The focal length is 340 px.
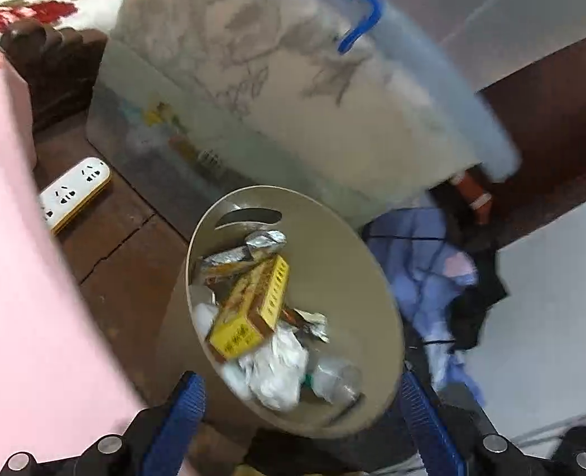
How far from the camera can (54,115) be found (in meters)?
0.410

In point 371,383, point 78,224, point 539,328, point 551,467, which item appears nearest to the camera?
point 551,467

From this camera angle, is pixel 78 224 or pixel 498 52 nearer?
pixel 498 52

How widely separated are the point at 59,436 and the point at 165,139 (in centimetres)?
33.9

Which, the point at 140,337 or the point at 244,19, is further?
the point at 140,337

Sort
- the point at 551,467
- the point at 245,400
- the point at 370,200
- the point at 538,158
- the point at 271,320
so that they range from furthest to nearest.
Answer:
the point at 538,158 > the point at 370,200 > the point at 271,320 > the point at 245,400 > the point at 551,467

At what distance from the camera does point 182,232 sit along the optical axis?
0.476 metres

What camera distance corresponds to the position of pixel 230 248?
34.3cm

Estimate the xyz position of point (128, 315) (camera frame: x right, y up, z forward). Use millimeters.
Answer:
(-203, -88, 379)

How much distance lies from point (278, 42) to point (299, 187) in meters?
0.147

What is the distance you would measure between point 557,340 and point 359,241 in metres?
0.624

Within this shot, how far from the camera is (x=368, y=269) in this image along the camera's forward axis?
0.350 m

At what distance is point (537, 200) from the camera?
944mm

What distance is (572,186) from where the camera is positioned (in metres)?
0.816

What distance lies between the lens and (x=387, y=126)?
274mm

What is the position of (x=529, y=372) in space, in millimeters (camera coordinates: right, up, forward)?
(537, -282, 595)

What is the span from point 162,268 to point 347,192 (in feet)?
0.871

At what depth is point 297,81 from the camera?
0.905 feet

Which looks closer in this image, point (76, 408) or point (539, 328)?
point (76, 408)

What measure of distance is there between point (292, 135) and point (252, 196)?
69 millimetres

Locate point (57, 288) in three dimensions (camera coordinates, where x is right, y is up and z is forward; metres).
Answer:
(-0.118, -0.020, 0.142)

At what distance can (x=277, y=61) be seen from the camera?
0.890ft

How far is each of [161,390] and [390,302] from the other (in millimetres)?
280
